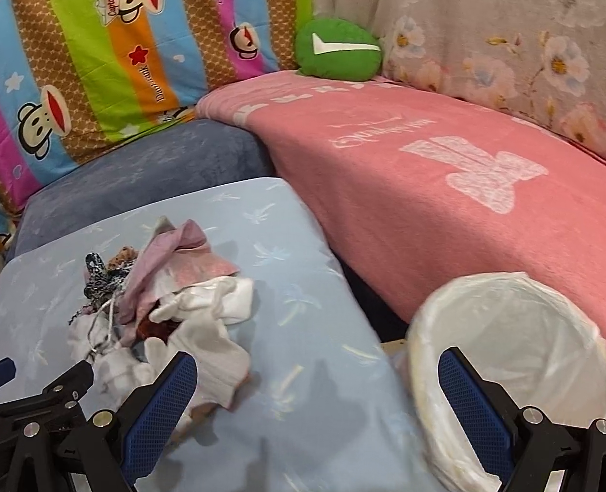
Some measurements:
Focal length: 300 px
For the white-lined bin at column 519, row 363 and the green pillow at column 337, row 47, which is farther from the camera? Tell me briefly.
The green pillow lies farther out.

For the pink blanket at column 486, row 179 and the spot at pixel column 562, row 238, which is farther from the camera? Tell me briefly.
The pink blanket at column 486, row 179 lies farther out.

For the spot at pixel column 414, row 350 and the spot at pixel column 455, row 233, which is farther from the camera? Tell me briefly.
The spot at pixel column 455, row 233 lies farther out.

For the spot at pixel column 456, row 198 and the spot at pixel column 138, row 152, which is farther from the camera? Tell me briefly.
The spot at pixel column 138, row 152 lies farther out.

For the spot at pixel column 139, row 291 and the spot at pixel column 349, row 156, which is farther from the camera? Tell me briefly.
The spot at pixel column 349, row 156 lies farther out.

